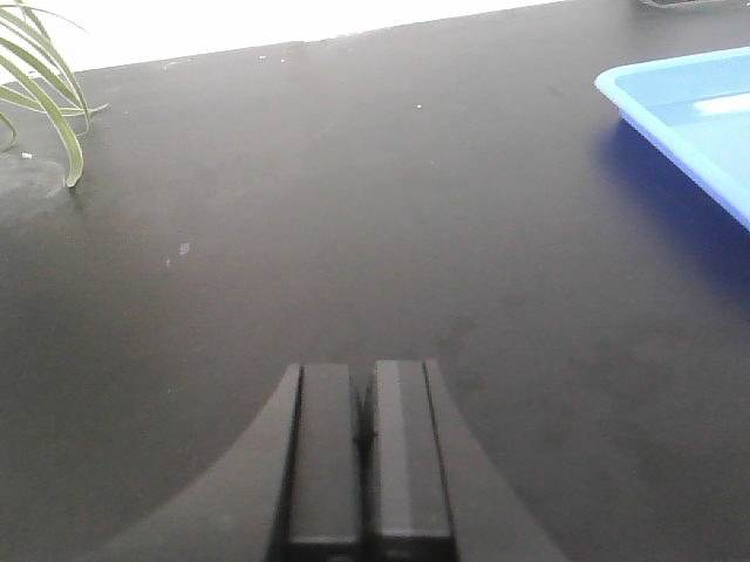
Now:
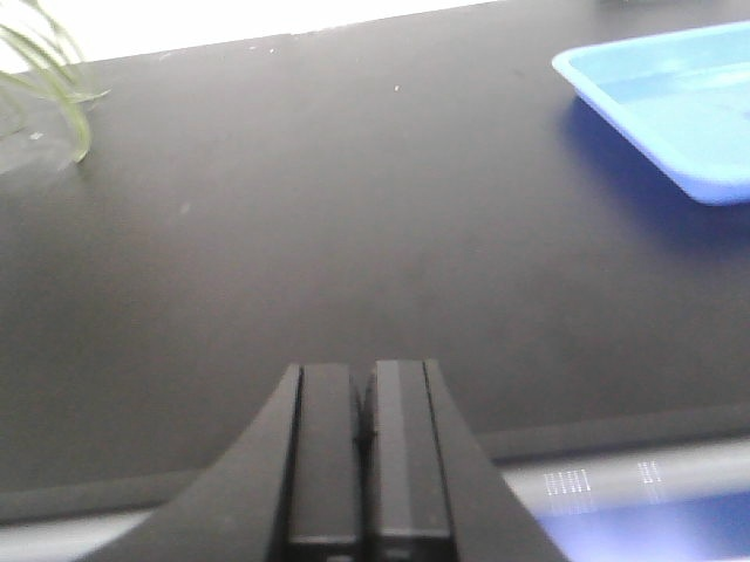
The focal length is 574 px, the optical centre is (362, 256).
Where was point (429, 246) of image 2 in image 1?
[466, 304]
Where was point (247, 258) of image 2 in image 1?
[254, 312]
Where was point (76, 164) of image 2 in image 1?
[69, 189]
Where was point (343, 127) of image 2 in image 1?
[362, 150]
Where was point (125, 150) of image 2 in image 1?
[122, 173]
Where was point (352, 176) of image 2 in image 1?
[372, 211]
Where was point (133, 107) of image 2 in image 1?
[132, 122]
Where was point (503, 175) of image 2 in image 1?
[546, 214]
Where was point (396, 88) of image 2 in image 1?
[418, 105]
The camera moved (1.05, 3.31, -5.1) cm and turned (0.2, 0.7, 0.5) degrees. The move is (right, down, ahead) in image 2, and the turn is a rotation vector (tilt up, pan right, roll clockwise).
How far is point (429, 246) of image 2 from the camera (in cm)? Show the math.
Match in image 1: (466, 304)
Lens distortion: small
With the camera's turn undone = (466, 304) rotated by (-0.2, -0.7, -0.5) degrees = (459, 305)
Disparity in y = 305 − 246 = 59 px
Pixels from centre = 305 − 256 = 49 px
Depth = (focal length × move down − pixels from centre × move ahead) / disparity = (574 × 3.31 − 49 × (-5.1)) / 59 = (1899.94 − (-249.9)) / 59 = 2149.84 / 59 = 36.4 cm
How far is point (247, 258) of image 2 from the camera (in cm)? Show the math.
Match in image 1: (254, 312)
Lens distortion: small
With the camera's turn undone = (254, 312) rotated by (-0.2, -0.7, -0.5) degrees = (247, 315)
Disparity in y = 315 − 258 = 57 px
Pixels from centre = 315 − 256 = 59 px
Depth = (focal length × move down − pixels from centre × move ahead) / disparity = (574 × 3.31 − 59 × (-5.1)) / 57 = (1899.94 − (-300.9)) / 57 = 2200.84 / 57 = 38.6 cm
